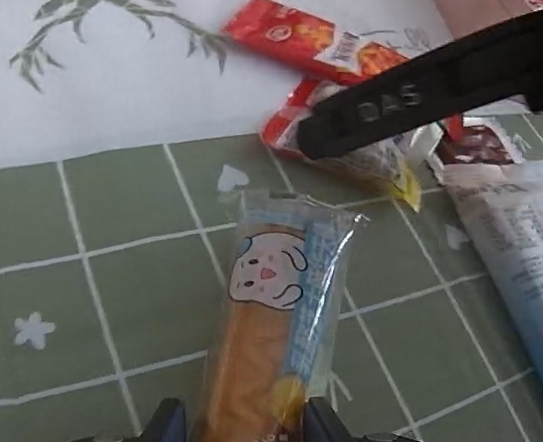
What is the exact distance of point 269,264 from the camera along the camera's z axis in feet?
0.513

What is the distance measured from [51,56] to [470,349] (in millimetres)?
239

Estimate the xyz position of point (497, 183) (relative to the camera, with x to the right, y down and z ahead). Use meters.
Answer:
(0.115, -0.021, 0.280)

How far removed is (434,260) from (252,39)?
15.0cm

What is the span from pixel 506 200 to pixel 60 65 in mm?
227

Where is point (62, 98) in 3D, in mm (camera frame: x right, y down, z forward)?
(-96, -58, 253)

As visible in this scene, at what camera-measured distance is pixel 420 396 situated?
208 mm

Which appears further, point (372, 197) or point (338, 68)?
point (338, 68)

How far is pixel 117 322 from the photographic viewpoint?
0.634ft

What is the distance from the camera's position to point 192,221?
0.229 meters

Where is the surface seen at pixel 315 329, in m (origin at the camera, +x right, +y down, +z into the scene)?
(0.012, 0.028, 0.150)

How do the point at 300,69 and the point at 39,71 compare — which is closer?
the point at 39,71

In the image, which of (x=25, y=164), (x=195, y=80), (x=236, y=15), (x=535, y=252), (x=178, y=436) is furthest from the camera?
(x=236, y=15)

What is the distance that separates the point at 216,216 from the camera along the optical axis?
23.4 centimetres

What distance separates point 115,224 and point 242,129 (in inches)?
3.21

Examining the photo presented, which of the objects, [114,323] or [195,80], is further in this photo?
[195,80]

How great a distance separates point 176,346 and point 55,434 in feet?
0.171

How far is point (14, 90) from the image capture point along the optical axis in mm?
248

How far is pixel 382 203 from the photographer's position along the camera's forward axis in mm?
264

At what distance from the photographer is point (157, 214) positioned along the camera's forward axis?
0.226 meters

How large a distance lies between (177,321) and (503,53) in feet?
0.450

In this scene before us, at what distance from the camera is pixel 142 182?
0.234m

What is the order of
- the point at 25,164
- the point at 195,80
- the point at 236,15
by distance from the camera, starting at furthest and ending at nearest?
the point at 236,15 → the point at 195,80 → the point at 25,164
